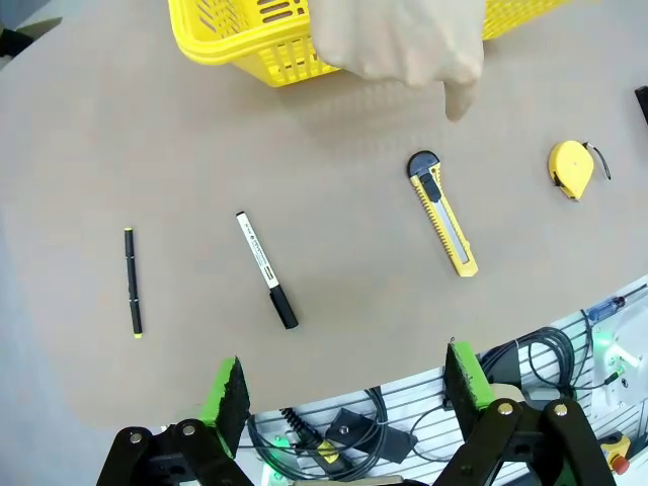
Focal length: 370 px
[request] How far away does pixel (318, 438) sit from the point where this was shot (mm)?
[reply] 555 millimetres
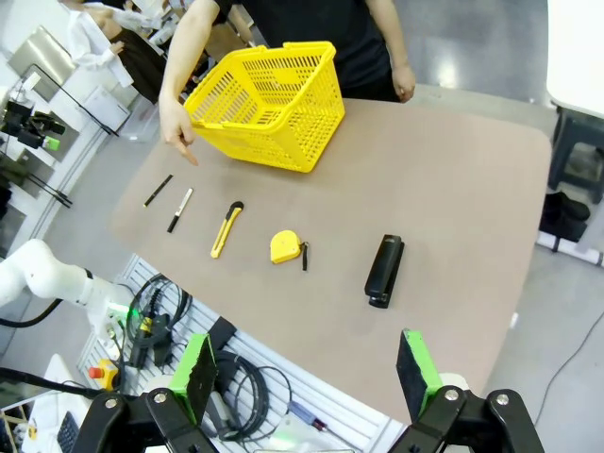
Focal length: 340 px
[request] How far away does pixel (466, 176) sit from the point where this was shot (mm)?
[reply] 579 millimetres
